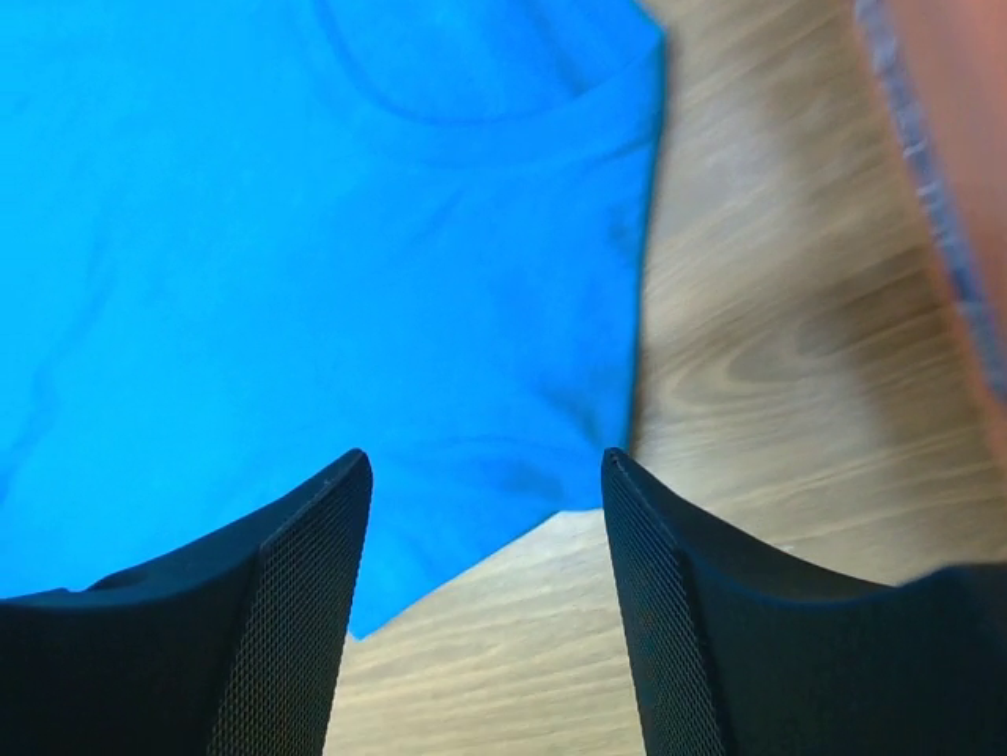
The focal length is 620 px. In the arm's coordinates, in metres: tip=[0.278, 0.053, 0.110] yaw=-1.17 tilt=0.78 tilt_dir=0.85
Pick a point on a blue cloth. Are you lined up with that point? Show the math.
Blue cloth: at (309, 229)
Spot straight below the gripper: (589, 389)
Gap right in the picture ≈ -0.124 m
Gap up in the picture ≈ 0.063 m
Picture right, in the arm's axes = (cos(yaw), sin(yaw)) = (cos(-1.17), sin(-1.17)) = (0.390, -0.921)
Picture up, in the arm's axes = (-sin(yaw), cos(yaw)) = (0.921, 0.390)
Move = gap right × picture right + gap up × picture up = -0.124 × (0.390, -0.921) + 0.063 × (0.921, 0.390) = (0.010, 0.139) m
New position = tip + move = (0.278, 0.053) + (0.010, 0.139) = (0.288, 0.192) m
Length of the move = √(0.010² + 0.139²) = 0.139 m
Lined up (within 0.02 m)? 0.139 ≥ 0.02, so no
